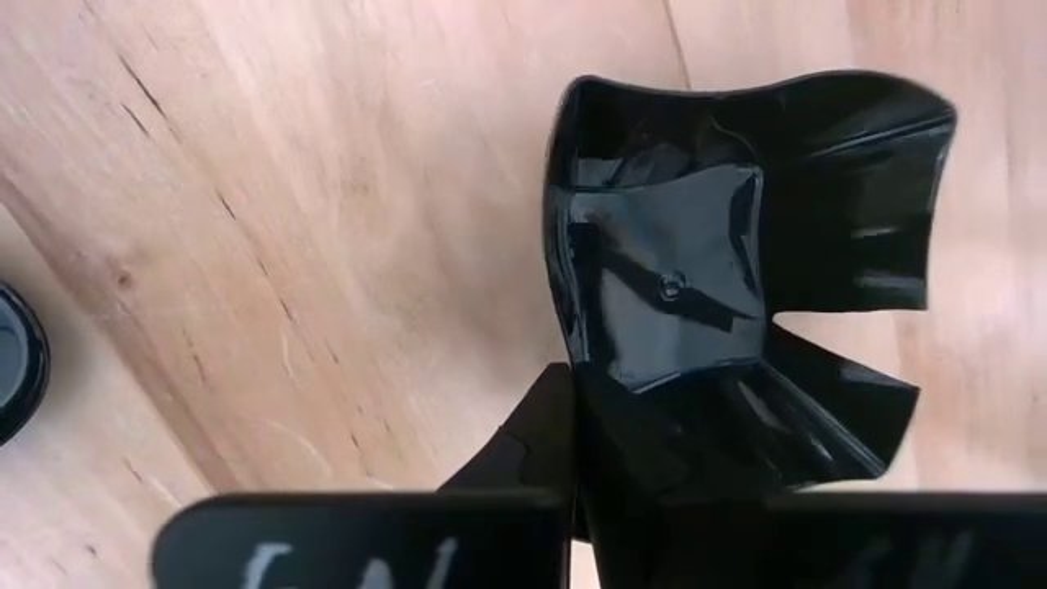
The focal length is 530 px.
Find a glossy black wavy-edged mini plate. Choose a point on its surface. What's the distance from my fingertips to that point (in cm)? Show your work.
Where the fingertips would meet: at (576, 392), depth ≈ 11.0 cm
Glossy black wavy-edged mini plate: at (740, 202), depth ≈ 11.9 cm
Forward = object depth - fingertip depth = 11.9 - 11.0 = 0.9 cm
Right of the fingertips ≈ 3.8 cm
Down from the fingertips ≈ -4.1 cm
Distance = sqrt(forward^2 + right^2 + down^2) = sqrt(0.9^2 + 3.8^2 + (-4.1)^2) = 5.7 cm
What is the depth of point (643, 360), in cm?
12.3
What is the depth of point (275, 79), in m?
0.097
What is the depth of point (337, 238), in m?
0.106
